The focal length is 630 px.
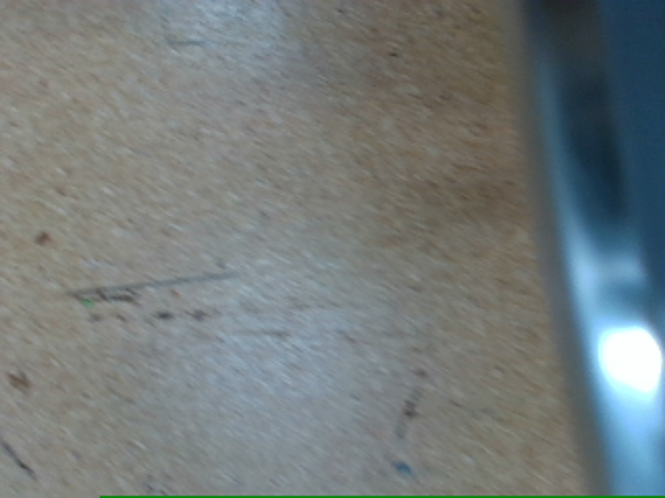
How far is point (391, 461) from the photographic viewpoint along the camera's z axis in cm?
23.9

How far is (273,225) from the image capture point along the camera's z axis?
236mm

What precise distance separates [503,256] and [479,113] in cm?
5.4

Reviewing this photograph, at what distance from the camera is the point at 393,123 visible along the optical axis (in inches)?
9.32

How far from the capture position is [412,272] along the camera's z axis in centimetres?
23.8

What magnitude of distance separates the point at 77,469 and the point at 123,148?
12.0 centimetres

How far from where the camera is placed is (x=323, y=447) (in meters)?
0.238

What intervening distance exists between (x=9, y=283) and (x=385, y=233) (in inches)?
5.46

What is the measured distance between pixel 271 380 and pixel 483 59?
0.471 ft

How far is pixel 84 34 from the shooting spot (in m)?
0.232

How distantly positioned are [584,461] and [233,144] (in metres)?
0.177

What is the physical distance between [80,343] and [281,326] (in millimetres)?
74

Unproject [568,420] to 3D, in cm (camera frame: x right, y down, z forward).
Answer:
(8.5, 6.5, 24.1)

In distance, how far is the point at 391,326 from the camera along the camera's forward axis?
0.782ft

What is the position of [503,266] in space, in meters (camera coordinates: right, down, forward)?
(0.061, 0.008, 0.239)

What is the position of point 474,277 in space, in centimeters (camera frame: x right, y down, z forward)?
(5.0, 1.2, 23.9)

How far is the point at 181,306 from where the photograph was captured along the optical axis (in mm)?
236

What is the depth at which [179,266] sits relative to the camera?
0.235 metres
